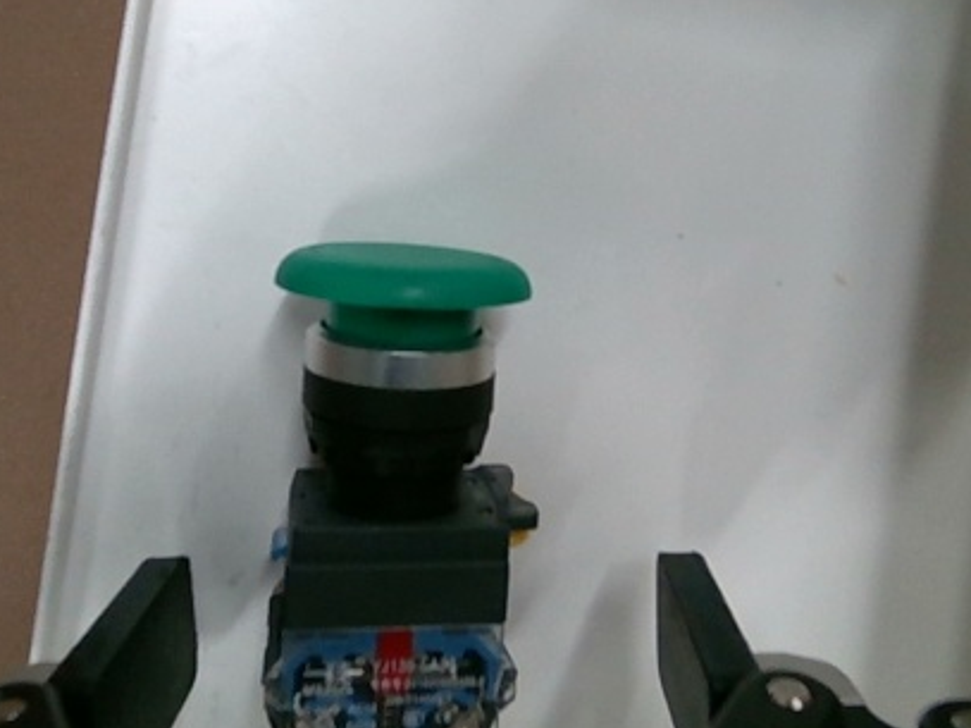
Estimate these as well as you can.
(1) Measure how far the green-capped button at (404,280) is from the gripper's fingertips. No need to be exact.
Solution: roughly 6 centimetres
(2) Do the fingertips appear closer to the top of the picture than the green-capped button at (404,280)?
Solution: no
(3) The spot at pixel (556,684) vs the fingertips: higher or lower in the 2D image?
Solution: lower
